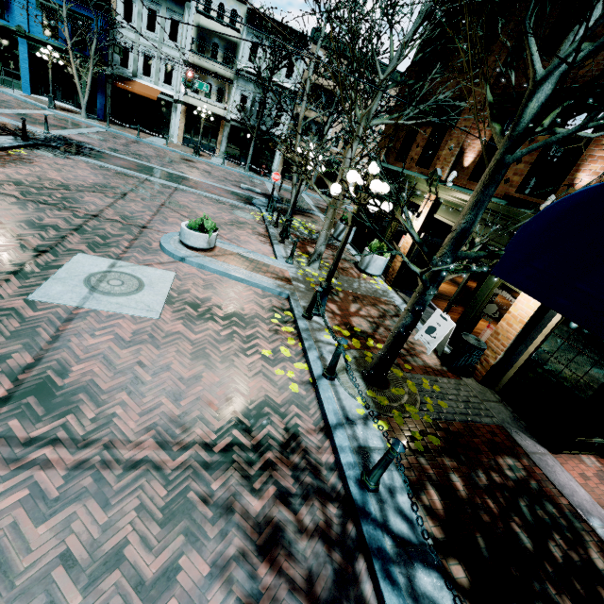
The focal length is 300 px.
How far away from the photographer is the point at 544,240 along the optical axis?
10.0ft

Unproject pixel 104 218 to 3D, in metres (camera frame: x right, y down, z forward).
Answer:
(-5.79, -2.45, 8.84)

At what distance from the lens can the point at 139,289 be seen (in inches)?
250

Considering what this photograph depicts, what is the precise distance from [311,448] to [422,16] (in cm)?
996

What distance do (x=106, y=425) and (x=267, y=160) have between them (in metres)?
29.8

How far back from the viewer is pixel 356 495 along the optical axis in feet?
12.5

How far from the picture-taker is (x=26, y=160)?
10922 millimetres

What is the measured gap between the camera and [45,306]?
16.7 ft

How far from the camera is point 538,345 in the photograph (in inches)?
258

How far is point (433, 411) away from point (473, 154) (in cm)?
769

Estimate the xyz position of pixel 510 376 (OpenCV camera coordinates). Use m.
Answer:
(4.80, 1.71, 6.97)

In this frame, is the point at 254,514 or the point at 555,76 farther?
the point at 555,76

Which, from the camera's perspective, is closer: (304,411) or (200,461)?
(200,461)

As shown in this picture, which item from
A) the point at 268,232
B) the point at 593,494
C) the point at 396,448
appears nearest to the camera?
the point at 396,448

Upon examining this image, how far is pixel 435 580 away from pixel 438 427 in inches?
102

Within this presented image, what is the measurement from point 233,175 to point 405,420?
22536 mm

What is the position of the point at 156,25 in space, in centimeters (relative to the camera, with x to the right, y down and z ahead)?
(-1127, -2134, 2334)

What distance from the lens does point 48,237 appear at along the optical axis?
22.9 feet

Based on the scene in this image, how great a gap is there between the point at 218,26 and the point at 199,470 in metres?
31.7

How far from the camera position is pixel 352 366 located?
6215 mm

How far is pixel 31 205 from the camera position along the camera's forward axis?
8.08 m

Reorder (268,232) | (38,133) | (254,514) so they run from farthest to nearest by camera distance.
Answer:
1. (38,133)
2. (268,232)
3. (254,514)

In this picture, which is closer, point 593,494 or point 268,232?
point 593,494
